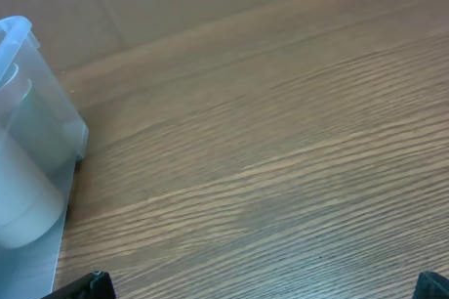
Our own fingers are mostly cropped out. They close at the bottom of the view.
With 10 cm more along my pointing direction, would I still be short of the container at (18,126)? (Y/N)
Y
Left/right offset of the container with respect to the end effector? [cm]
Just about 20.9 cm to the left.
